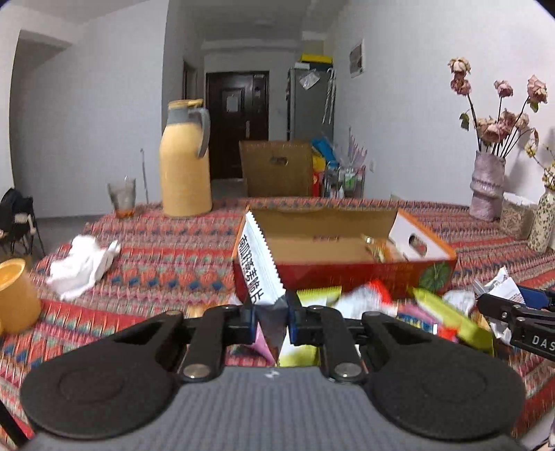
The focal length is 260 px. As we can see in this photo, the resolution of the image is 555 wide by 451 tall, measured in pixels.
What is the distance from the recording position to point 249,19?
2875mm

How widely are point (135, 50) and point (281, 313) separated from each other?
126.34 inches

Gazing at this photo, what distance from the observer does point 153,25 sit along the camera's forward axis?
1.956m

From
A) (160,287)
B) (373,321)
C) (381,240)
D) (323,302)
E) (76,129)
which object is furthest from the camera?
(76,129)

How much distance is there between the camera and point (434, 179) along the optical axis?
118.6 cm

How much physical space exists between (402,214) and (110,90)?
10.272 feet

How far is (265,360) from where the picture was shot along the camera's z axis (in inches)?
9.76

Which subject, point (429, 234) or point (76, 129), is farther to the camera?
point (76, 129)

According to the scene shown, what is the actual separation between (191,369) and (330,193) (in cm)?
235.9

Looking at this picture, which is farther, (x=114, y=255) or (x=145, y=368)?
(x=114, y=255)

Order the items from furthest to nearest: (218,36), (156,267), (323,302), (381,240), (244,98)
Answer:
(244,98) > (218,36) > (381,240) > (156,267) > (323,302)

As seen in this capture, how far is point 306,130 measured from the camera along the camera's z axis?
3.001 m

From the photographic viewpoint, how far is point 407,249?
1.502 ft

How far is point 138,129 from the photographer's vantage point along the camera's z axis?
2.419 metres

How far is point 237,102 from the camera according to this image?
441.4 cm

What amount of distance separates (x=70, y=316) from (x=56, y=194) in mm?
3507

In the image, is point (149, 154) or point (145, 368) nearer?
point (145, 368)

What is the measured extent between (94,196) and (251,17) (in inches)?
128.79

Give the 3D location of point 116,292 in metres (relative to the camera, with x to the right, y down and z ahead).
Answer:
(-0.241, 0.092, 0.338)

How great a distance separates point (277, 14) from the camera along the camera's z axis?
2689 mm

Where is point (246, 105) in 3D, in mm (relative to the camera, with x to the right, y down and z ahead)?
(-510, -2365, 4442)

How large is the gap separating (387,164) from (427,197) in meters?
0.549

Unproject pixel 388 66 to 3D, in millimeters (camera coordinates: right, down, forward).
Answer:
(837, -1206, 1477)
